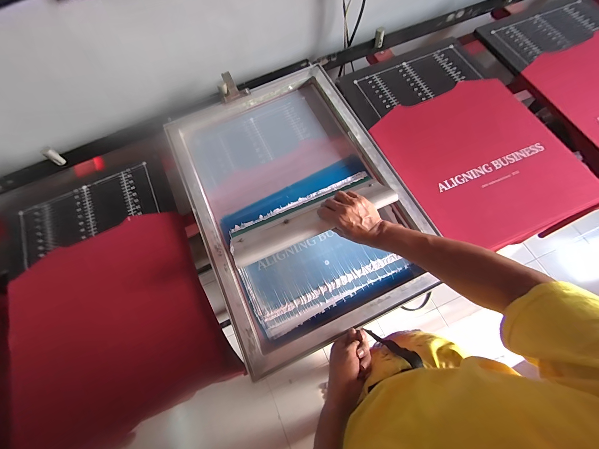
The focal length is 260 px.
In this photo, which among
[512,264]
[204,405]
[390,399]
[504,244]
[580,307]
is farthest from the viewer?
[204,405]

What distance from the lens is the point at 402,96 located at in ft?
2.43

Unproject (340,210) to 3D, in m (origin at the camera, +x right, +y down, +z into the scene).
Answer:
(0.076, -0.027, 0.496)

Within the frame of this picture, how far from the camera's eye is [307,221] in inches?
21.45

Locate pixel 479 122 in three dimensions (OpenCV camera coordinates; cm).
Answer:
(44.9, -25.5, 65.8)

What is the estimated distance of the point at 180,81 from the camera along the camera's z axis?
73.1 centimetres

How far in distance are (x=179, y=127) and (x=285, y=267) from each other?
475 millimetres

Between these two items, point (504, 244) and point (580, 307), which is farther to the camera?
point (504, 244)

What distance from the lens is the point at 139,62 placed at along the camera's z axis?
65.3 cm

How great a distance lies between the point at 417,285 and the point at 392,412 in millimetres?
254

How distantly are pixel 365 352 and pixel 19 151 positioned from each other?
101.1 cm

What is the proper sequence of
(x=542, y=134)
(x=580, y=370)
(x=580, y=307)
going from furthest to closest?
(x=542, y=134) → (x=580, y=307) → (x=580, y=370)

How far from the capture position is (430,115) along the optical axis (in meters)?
0.68

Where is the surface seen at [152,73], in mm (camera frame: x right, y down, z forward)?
(-385, -395, 686)

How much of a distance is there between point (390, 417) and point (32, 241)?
0.84 meters

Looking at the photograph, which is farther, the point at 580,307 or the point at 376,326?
the point at 376,326

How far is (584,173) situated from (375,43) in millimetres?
617

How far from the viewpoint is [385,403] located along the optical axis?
343mm

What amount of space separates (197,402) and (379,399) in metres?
1.24

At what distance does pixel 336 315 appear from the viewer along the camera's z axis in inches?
21.20

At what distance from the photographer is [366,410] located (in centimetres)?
36.3

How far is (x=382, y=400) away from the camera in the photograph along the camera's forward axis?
353 mm
